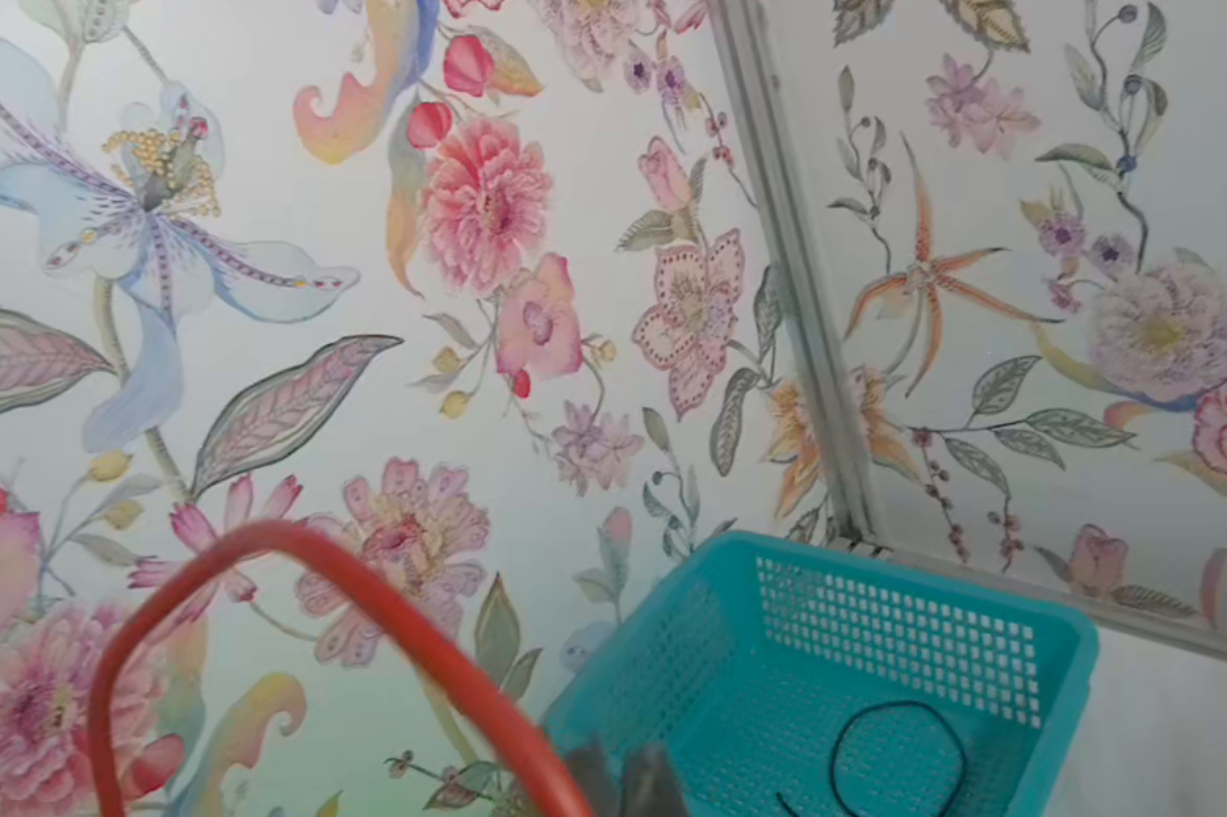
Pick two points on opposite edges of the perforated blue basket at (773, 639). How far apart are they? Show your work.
Real span ≈ 34.7 cm
Opposite edges: (616, 634), (1040, 816)
Apparent span = √((1040 - 616)² + (816 - 634)²) = 461 px
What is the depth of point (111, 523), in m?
0.513
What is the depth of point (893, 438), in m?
0.939
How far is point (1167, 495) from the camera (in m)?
0.753
